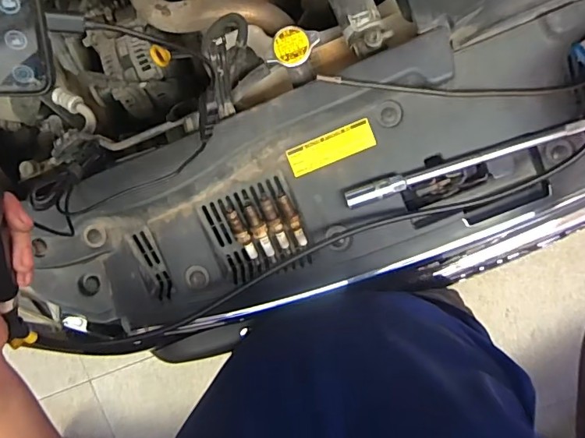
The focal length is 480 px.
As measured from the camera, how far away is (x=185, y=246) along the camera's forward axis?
0.556 meters

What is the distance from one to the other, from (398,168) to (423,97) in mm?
81

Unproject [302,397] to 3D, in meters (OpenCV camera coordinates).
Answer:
(0.007, 0.125, 0.335)

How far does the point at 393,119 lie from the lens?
0.525m

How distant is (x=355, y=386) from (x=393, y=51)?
13.59 inches

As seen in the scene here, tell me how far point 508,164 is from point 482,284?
3.938ft

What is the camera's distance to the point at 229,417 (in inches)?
13.52

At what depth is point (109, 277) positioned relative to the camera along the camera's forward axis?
577 mm

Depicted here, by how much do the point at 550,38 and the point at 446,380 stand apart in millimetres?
388

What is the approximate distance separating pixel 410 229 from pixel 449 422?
0.940ft

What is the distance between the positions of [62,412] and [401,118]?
67.08 inches

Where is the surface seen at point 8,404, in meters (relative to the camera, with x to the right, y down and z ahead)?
(-0.198, 0.130, 0.332)

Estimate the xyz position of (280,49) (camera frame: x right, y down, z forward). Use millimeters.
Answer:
(-13, -182, 510)

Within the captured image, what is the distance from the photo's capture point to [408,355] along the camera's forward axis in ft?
1.174

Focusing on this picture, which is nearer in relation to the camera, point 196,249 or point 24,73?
point 24,73

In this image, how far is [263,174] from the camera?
1.770 feet

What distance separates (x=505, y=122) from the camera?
0.519 metres

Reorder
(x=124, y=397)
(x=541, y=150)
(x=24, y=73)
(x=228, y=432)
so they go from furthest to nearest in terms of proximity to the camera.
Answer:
(x=124, y=397) > (x=541, y=150) > (x=228, y=432) > (x=24, y=73)

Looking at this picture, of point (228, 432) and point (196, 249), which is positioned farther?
point (196, 249)

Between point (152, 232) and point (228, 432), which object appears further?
point (152, 232)

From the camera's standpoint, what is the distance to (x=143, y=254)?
0.564 m

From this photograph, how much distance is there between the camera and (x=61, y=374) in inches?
65.51

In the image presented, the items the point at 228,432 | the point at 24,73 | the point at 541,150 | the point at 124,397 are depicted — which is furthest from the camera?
the point at 124,397
